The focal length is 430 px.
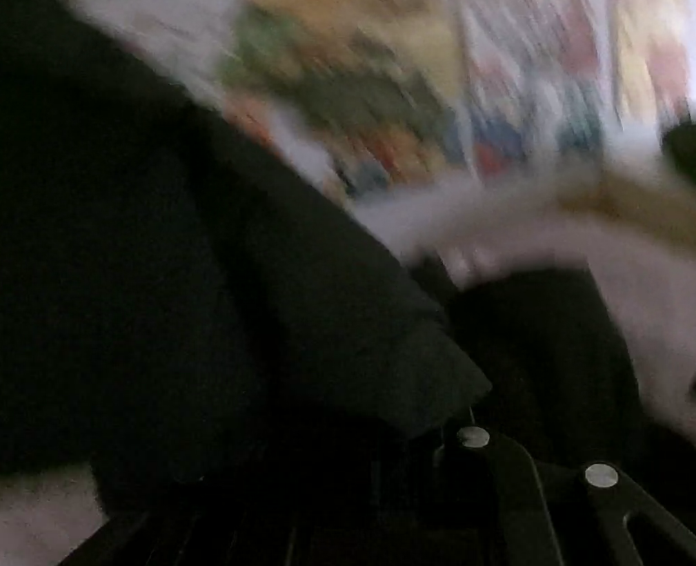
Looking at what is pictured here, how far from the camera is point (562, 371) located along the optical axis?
0.320 metres

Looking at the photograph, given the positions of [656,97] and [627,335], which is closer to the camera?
[627,335]

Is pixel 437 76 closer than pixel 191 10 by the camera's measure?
No

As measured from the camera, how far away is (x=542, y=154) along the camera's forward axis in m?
0.601

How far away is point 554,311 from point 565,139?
0.384 m

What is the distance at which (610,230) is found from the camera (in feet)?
1.496

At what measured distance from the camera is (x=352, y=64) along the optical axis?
48.3cm

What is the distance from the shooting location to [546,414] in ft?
0.976

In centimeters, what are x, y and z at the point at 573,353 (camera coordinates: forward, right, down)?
(32.7, 19.3, 6.6)

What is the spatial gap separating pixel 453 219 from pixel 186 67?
436 millimetres

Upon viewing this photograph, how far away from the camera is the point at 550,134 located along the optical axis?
58.7 cm

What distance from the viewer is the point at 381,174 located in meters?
0.565

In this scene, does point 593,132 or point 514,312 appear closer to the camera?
point 514,312

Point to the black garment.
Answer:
[113,246]

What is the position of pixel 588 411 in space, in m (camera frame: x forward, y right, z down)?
(0.283, 0.184, 0.106)

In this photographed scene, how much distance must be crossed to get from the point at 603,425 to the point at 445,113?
44.5 cm

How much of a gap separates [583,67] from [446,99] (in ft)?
0.864

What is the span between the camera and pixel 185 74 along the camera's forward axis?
1.458 feet
